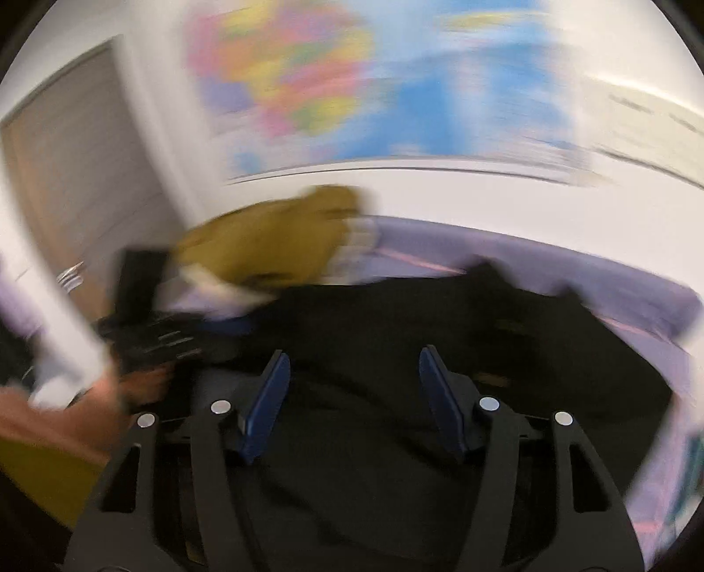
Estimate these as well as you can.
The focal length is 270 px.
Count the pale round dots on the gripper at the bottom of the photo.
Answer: Four dots
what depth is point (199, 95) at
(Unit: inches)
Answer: 23.9 inches
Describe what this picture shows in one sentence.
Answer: A blurry wide-angle view from a gripper shows dark fabric spread over a pale purple surface, with a mustard-coloured cloth behind it, a colourful map on a white wall and a door to the left.
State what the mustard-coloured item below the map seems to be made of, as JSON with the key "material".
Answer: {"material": "fabric"}
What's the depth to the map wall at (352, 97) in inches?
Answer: 14.4 inches
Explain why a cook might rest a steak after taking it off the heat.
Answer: Resting lets the meat hold on to more of its juices when it is cut.
